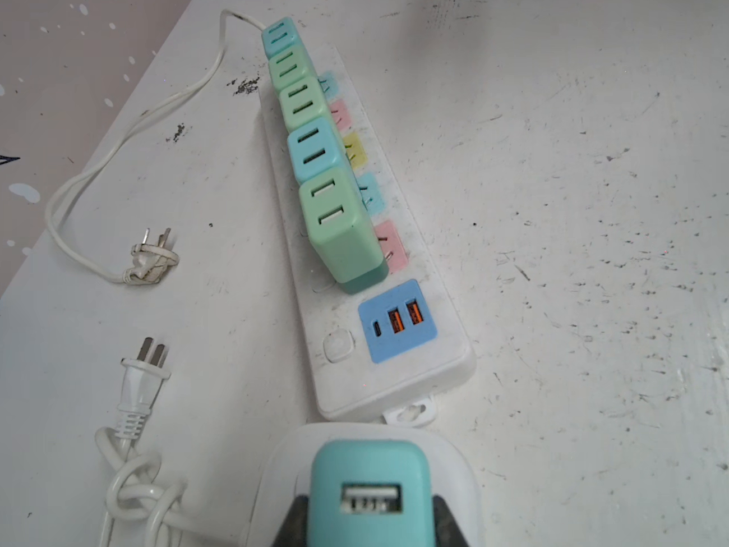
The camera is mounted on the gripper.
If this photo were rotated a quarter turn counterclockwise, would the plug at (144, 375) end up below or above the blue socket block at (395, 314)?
Below.
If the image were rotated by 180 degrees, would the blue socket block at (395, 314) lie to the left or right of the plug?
Left.
